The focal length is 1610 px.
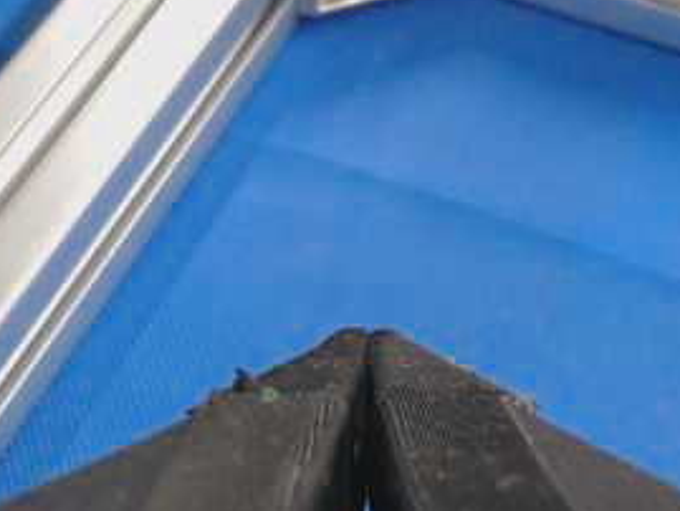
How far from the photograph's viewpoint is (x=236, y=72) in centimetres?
30.4

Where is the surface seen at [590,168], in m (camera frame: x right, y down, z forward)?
(0.047, -0.016, 0.301)

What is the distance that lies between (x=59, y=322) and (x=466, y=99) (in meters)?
0.095

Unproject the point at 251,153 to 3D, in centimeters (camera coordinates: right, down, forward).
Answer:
(-1.6, -1.9, 29.9)

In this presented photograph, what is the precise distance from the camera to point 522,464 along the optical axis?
10.4 cm

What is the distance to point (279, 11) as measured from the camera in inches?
12.46

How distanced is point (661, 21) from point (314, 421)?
21.5 cm

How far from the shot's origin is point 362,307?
0.276 meters

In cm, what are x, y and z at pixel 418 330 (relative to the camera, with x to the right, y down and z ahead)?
(1.3, 1.3, 27.3)

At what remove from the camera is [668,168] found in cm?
30.2

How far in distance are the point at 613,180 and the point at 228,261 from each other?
0.074 metres

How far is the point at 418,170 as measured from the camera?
29.8 cm

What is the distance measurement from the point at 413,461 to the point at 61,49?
19.2cm

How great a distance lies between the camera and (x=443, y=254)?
0.934ft

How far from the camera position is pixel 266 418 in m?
0.117

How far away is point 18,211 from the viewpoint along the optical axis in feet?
0.856
